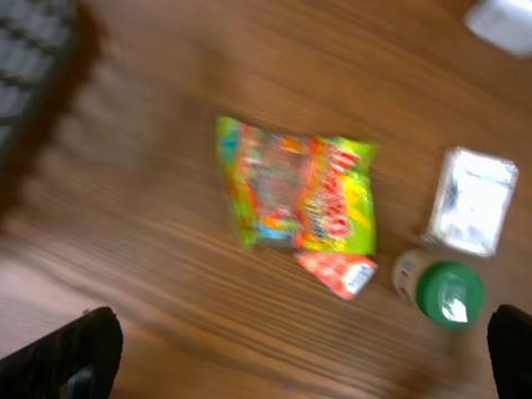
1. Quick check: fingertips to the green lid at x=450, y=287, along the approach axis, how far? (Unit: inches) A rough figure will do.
about 8 in
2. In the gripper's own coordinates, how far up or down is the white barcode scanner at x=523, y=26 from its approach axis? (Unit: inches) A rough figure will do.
up 3 in
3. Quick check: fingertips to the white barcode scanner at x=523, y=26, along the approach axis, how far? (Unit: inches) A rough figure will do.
about 14 in
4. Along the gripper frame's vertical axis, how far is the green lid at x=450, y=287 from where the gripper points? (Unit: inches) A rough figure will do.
down 6 in
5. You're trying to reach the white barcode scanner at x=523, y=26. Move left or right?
right
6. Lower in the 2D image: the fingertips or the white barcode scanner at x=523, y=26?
the fingertips
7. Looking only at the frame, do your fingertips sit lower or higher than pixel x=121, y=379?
higher
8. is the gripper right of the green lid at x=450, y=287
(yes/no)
no
